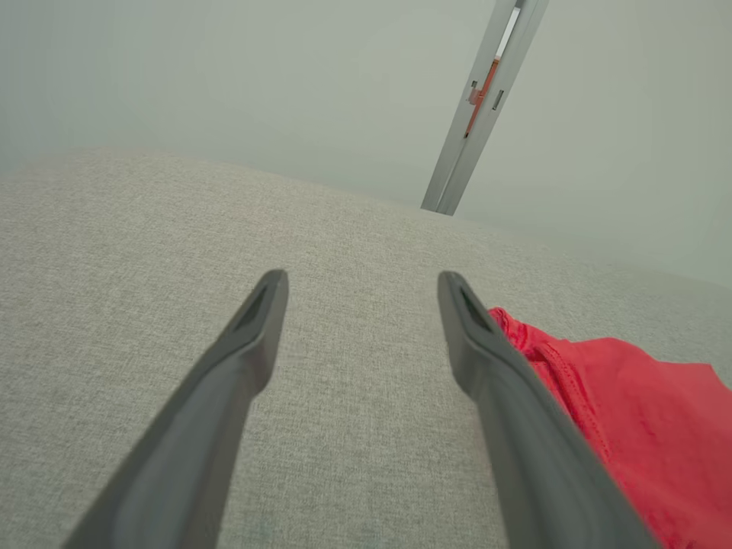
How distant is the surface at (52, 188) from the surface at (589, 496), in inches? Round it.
16 in
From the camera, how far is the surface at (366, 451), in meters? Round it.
0.19 m
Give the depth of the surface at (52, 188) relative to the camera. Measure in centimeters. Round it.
31 cm
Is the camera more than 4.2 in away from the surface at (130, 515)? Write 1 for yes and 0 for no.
0
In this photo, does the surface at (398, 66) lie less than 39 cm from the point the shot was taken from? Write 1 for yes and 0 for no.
0
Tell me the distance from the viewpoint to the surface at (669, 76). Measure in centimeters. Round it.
64 cm
